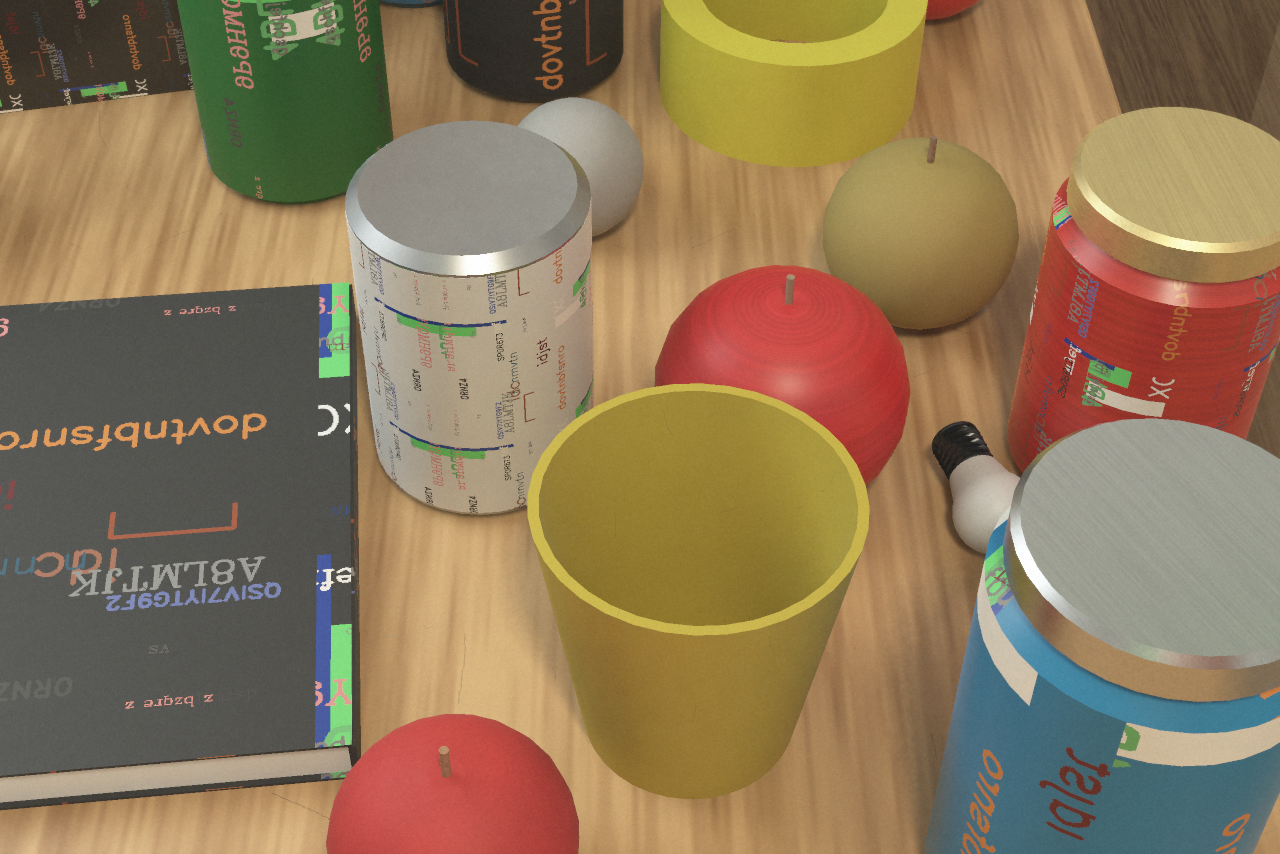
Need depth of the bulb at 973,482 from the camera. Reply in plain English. The bulb at 973,482 lies at roughly 593 mm from the camera.
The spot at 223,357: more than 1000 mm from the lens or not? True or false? false
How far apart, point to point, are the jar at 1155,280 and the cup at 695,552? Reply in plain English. Measured point to point, the jar at 1155,280 and the cup at 695,552 are 156 mm apart.
